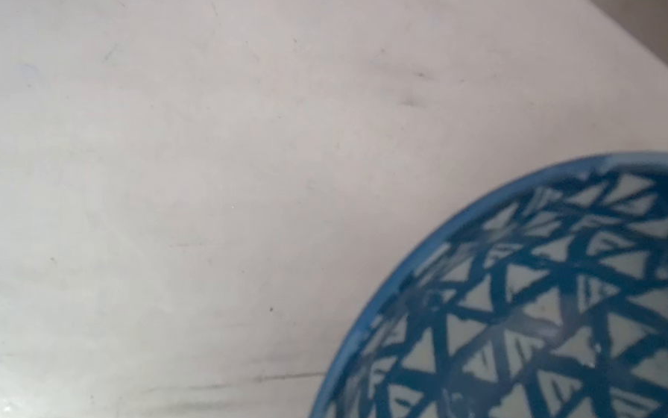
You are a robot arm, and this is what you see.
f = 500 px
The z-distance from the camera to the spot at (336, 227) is 134 mm.
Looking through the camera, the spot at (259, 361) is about 131 mm away.
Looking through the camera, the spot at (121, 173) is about 129 mm away.
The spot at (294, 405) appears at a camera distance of 132 mm.
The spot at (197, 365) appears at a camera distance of 130 mm.
